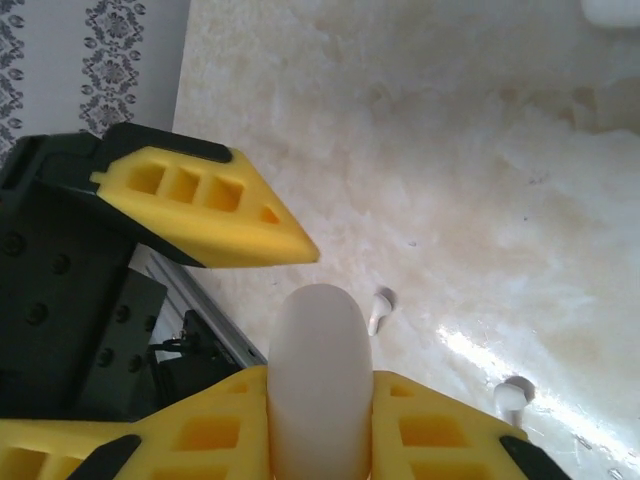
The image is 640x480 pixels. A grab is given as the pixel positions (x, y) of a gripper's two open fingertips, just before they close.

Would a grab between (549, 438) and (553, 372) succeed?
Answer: No

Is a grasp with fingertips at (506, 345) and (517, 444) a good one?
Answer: Yes

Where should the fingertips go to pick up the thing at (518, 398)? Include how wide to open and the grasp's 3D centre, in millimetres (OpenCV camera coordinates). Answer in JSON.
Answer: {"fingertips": [[510, 425], [511, 362]], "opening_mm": 35, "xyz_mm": [104, 82, 212]}

